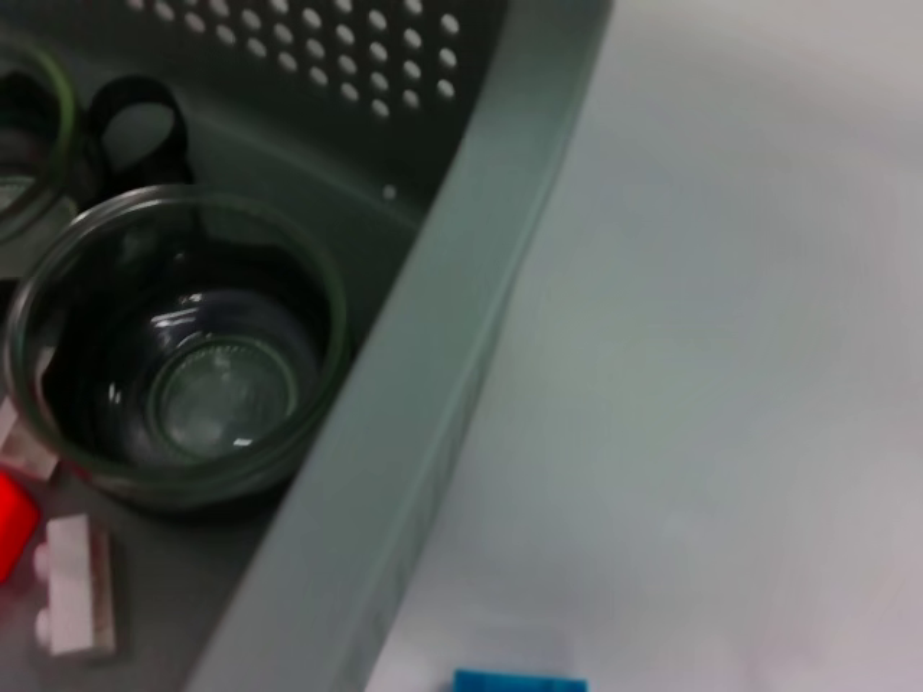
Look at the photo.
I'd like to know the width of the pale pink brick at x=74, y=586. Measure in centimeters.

That'd be about 1.5 centimeters.

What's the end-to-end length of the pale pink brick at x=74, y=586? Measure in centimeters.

I'd say 3.2 centimeters.

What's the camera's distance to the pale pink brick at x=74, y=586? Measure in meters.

It's 0.205 meters away.

